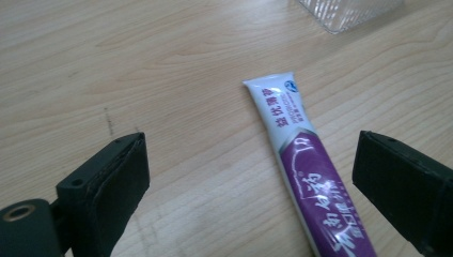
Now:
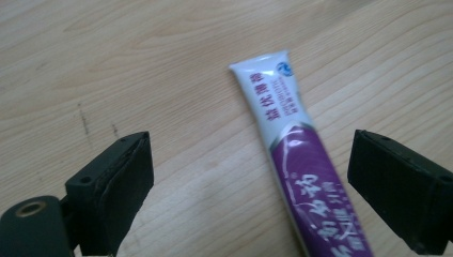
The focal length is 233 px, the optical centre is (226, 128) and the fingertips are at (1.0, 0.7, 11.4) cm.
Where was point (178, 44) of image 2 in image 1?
[198, 62]
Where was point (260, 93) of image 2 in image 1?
[270, 104]
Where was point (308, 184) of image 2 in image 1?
[313, 182]
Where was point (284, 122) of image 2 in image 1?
[292, 128]
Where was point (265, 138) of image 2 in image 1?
[275, 143]
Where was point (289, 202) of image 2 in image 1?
[296, 198]
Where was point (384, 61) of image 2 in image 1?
[374, 85]
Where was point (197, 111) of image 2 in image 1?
[213, 119]
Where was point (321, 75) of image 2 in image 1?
[321, 94]
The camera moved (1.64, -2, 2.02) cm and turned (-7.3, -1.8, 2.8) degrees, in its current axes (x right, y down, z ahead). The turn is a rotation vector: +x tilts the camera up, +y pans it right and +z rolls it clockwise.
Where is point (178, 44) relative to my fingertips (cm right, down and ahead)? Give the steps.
Match in image 1: (198, 62)
Lens distortion: small
Without the rotation = (198, 62) rotated by (7.3, 1.8, -2.8) degrees = (200, 30)
Parallax in x = 200 − 178 = 22 px
Pixels from centre = 200 − 226 = -26 px
Depth = (focal length × move right − pixels from centre × move ahead) ÷ parallax = (233 × 1.64 − (-26) × 2.02) ÷ 22 = (382.12 − (-52.52)) ÷ 22 = 434.64 ÷ 22 = 19.8 cm
Right of the camera = (x − centre x) × depth ÷ focal length = (178 − 226) × 19.8 ÷ 233 = -4.1 cm
Down from the camera = (y − centre y) × depth ÷ focal length = (44 − 128) × 19.8 ÷ 233 = -7.1 cm
From the fingertips = (right, down, depth) − fingertips = (-4.1, -7.1, 19.8) − (1.0, 0.7, 11.4) = (-5.1, -7.8, 8.4) cm
Between the fingers? no
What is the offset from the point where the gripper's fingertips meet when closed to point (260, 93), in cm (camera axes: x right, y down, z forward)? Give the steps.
Match in image 1: (270, 104)
Lens distortion: small
Without the rotation = (270, 104) rotated by (7.3, 1.8, -2.8) degrees = (277, 71)
Parallax in y = 71 − 93 = -22 px
Pixels from centre = 71 − 128 = -57 px
Depth = (focal length × move down − pixels from centre × move ahead) ÷ parallax = (233 × (-2) − (-57) × 2.02) ÷ (-22) = (-466 − (-115.14)) ÷ (-22) = -350.86 ÷ (-22) = 15.9 cm
Right of the camera = (x − centre x) × depth ÷ focal length = (260 − 226) × 15.9 ÷ 233 = 2.3 cm
Down from the camera = (y − centre y) × depth ÷ focal length = (93 − 128) × 15.9 ÷ 233 = -2.4 cm
From the fingertips = (right, down, depth) − fingertips = (2.3, -2.4, 15.9) − (1.0, 0.7, 11.4) = (1.3, -3.1, 4.5) cm
Between the fingers? no
